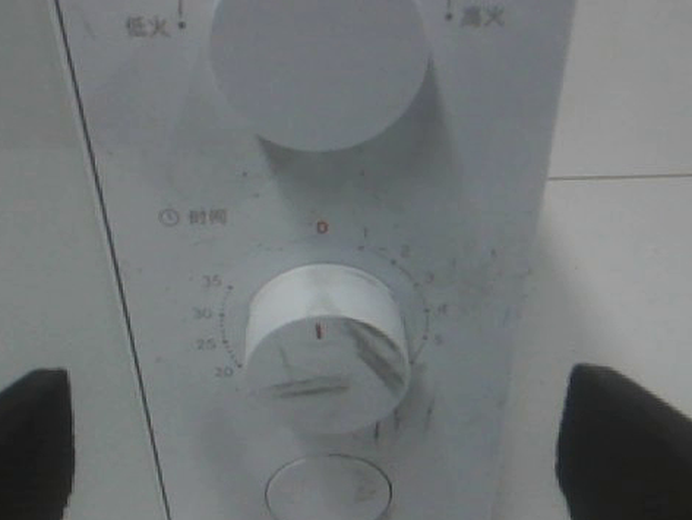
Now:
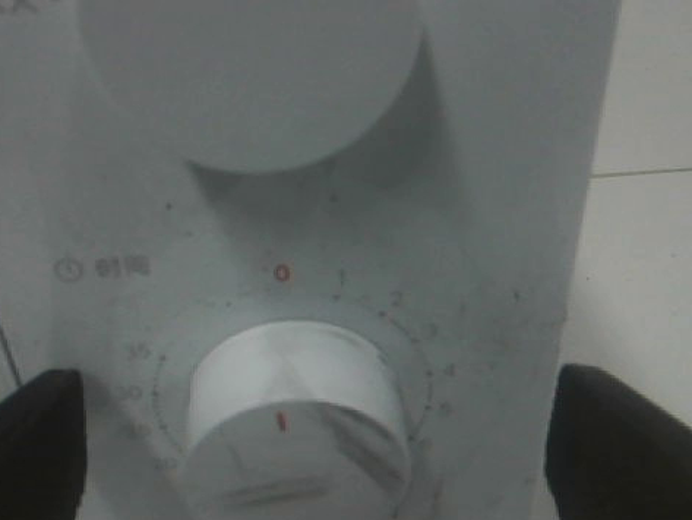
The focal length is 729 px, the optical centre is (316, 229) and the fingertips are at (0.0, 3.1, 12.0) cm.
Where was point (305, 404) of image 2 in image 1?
[337, 319]
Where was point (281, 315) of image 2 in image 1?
[319, 259]
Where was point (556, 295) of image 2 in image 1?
[523, 254]
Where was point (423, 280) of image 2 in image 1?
[424, 238]
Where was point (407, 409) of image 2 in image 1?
[409, 336]
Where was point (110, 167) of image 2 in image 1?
[206, 144]
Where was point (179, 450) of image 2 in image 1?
[235, 361]
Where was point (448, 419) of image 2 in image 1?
[440, 348]
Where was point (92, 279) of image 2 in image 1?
[185, 225]
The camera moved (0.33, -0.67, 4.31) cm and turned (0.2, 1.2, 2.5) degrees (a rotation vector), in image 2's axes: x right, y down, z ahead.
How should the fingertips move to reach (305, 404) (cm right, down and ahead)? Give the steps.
Match in image 1: (337, 319)
Lens distortion: small
Without the rotation = (337, 319) rotated by (-0.2, -1.2, -2.5) degrees = (326, 321)
Shift in y = 321 − 404 = -83 px
Pixels from centre = 321 − 229 = 92 px
Depth = (focal length × move down − pixels from centre × move ahead) / shift = (729 × (-0.67) − 92 × 4.31) / (-83) = (-488.43 − 396.52) / (-83) = -884.95 / (-83) = 10.7 cm
Right of the camera = (x − centre x) × depth / focal length = (305 − 316) × 10.7 / 729 = -0.2 cm
Down from the camera = (y − centre y) × depth / focal length = (404 − 229) × 10.7 / 729 = 2.6 cm
Offset = (right, down, depth) − fingertips = (-0.2, 2.6, 10.7) − (0.0, 3.1, 12.0) = (-0.2, -0.5, -1.3) cm
Would closing now pinch that exact spot? yes
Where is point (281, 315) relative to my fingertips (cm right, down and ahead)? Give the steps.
Match in image 1: (319, 259)
Lens distortion: small
Without the rotation = (319, 259) rotated by (-0.2, -1.2, -2.5) degrees = (305, 262)
Shift in y = 262 − 315 = -53 px
Pixels from centre = 262 − 229 = 33 px
Depth = (focal length × move down − pixels from centre × move ahead) / shift = (729 × (-0.67) − 33 × 4.31) / (-53) = (-488.43 − 142.23) / (-53) = -630.66 / (-53) = 11.9 cm
Right of the camera = (x − centre x) × depth / focal length = (281 − 316) × 11.9 / 729 = -0.6 cm
Down from the camera = (y − centre y) × depth / focal length = (315 − 229) × 11.9 / 729 = 1.4 cm
Offset = (right, down, depth) − fingertips = (-0.6, 1.4, 11.9) − (0.0, 3.1, 12.0) = (-0.6, -1.7, -0.1) cm
Would closing now pinch that exact spot? maybe
